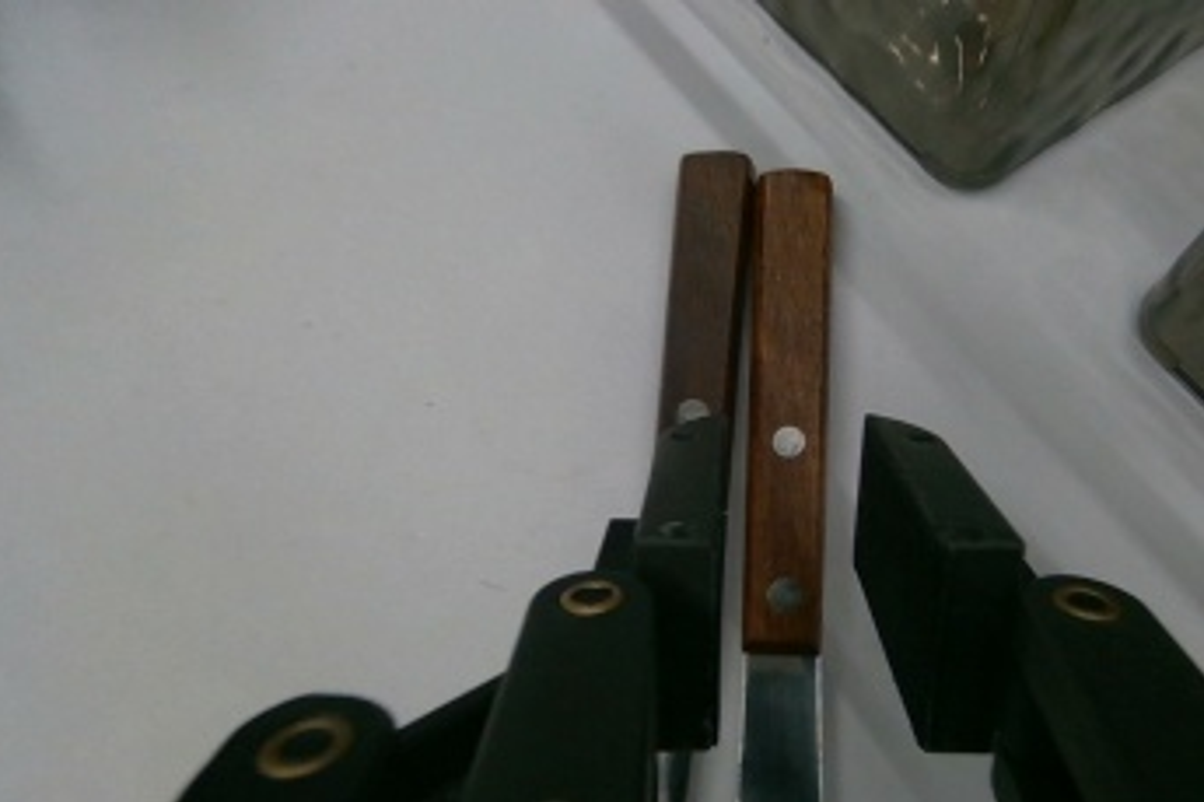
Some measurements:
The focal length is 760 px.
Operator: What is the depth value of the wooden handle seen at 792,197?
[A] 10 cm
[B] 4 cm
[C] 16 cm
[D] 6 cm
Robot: C
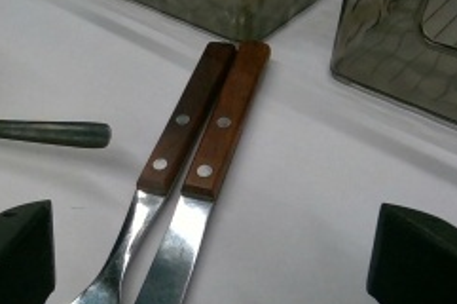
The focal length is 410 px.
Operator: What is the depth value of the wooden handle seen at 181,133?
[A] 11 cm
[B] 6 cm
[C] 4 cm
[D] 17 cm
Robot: D
